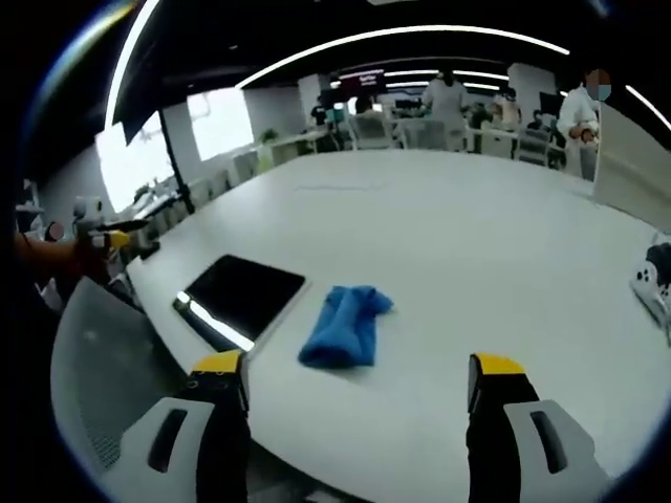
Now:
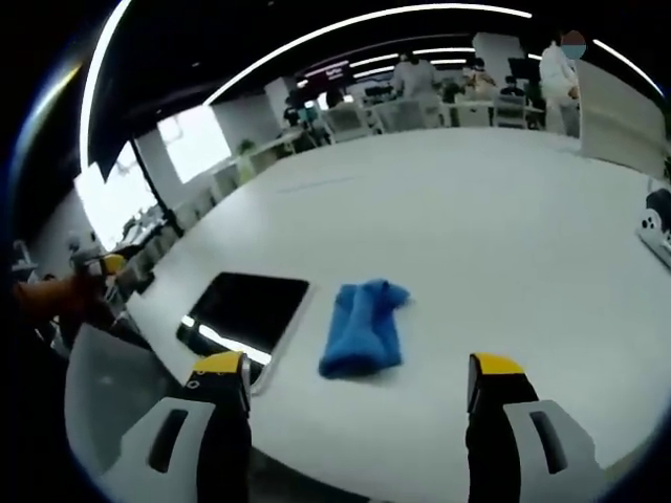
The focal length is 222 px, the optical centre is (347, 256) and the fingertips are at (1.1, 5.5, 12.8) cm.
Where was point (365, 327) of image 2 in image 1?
[348, 327]
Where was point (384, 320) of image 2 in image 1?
[365, 323]
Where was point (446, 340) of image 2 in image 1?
[422, 350]
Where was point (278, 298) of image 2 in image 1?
[274, 287]
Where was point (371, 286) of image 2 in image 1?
[360, 291]
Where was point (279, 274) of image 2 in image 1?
[280, 266]
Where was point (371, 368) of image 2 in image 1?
[347, 363]
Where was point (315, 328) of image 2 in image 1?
[302, 319]
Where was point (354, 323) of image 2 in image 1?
[339, 320]
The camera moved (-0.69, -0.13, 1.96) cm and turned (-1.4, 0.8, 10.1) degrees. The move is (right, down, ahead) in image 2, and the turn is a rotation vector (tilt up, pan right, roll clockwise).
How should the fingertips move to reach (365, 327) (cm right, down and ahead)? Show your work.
Match in image 1: (348, 327)
Lens distortion: small
Corrected for the turn = (348, 327) rotated by (1.4, -0.8, -10.1) degrees = (357, 320)
Disparity in x = 357 - 365 = -8 px, too small to triangulate
Estimated depth ≈ 17.3 cm
Right of the camera ≈ 1.5 cm
Down from the camera ≈ 5.8 cm
From the fingertips = (right, down, depth) - fingertips = (1.5, 5.8, 17.3) - (1.1, 5.5, 12.8) = (0.4, 0.3, 4.5) cm
Would the fingertips close on that exact spot? no
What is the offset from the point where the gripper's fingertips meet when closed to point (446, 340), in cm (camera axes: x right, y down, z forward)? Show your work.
Match in image 1: (422, 350)
Lens distortion: too large to triangulate
Estimated depth ≈ 17.8 cm
Right of the camera ≈ 9.0 cm
Down from the camera ≈ 7.7 cm
From the fingertips = (right, down, depth) - fingertips = (9.0, 7.7, 17.8) - (1.1, 5.5, 12.8) = (7.9, 2.2, 5.0) cm
Would the fingertips close on that exact spot? no
